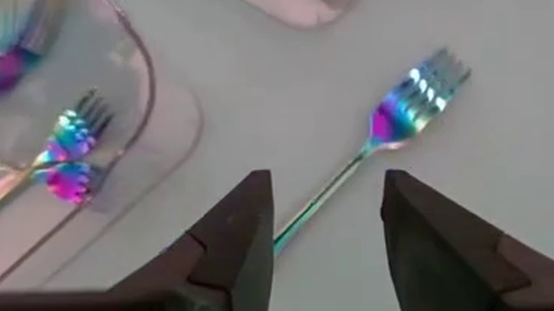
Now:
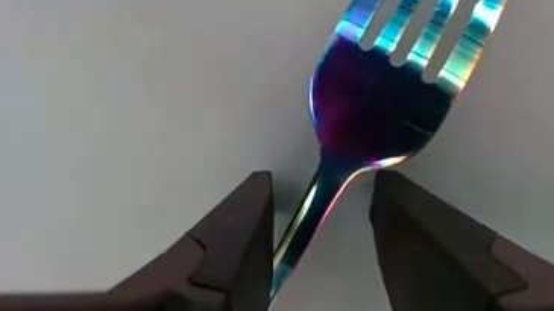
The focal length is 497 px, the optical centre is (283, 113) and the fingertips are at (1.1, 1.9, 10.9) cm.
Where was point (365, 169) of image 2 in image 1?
[381, 147]
